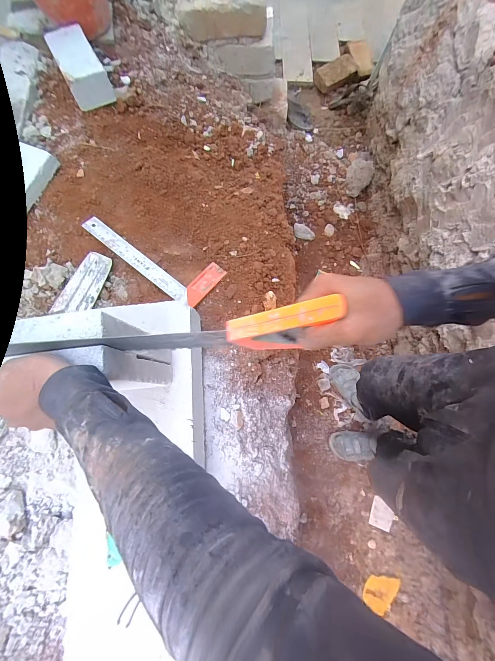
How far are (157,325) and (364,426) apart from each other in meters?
1.02

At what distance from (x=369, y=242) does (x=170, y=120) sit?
943 millimetres

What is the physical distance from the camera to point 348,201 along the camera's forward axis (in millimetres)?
1397

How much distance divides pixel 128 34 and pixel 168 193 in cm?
62.9

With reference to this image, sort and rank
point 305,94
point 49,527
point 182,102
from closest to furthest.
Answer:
point 49,527, point 182,102, point 305,94

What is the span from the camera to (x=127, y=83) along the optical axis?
83.5 centimetres

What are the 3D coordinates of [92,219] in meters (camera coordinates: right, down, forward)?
(-0.341, -0.243, 0.651)

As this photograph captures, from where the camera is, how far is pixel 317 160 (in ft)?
4.66

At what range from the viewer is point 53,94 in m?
0.81

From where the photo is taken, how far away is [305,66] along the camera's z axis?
1470 mm

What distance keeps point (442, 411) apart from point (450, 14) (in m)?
1.07

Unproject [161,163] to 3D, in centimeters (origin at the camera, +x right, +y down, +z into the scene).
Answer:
(-22.0, -42.8, 75.9)

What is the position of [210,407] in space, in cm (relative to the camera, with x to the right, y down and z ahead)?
(-7.2, 15.1, 58.2)

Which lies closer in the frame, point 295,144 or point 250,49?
point 250,49

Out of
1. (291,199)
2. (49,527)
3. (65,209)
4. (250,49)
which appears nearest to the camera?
(49,527)

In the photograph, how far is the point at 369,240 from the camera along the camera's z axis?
1.35 metres

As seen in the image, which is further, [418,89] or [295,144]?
[295,144]

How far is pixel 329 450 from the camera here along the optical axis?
1199 millimetres

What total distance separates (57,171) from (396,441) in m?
1.24

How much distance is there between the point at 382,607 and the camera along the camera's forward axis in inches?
42.57

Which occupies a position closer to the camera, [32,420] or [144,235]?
[32,420]

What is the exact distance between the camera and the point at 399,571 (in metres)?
1.11

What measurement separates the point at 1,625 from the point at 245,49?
1.65m
